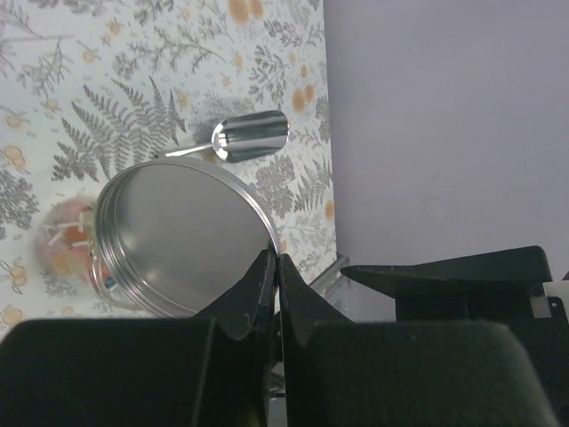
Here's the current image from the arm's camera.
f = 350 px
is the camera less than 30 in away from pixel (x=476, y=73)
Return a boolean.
true
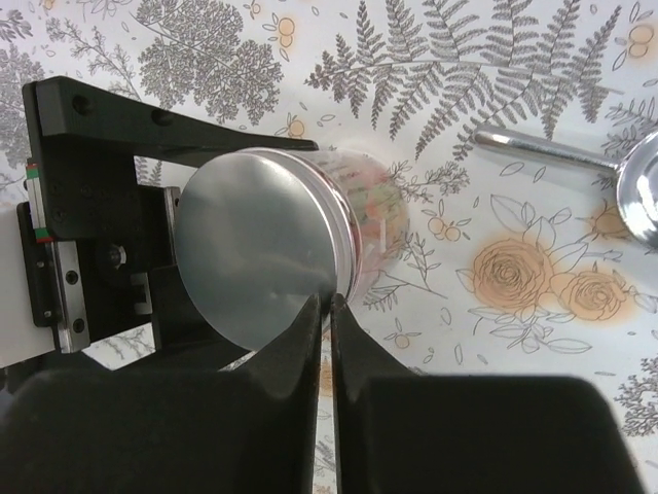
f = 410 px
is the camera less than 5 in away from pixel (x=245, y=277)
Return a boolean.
false
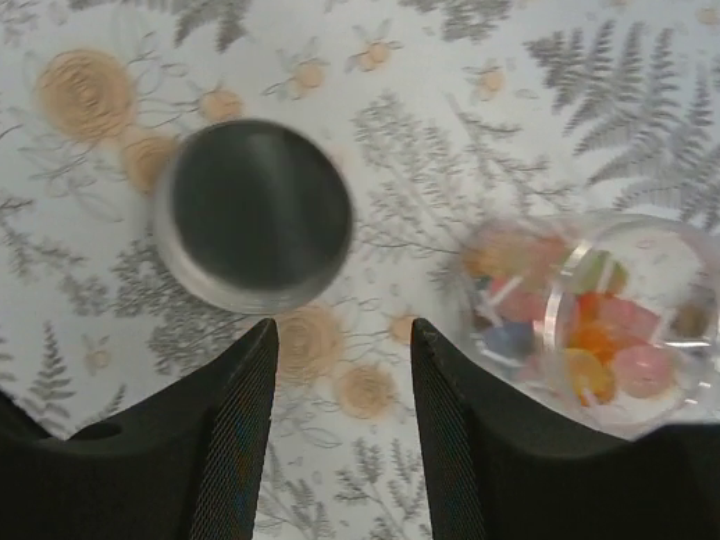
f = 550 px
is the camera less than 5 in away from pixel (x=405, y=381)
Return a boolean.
false
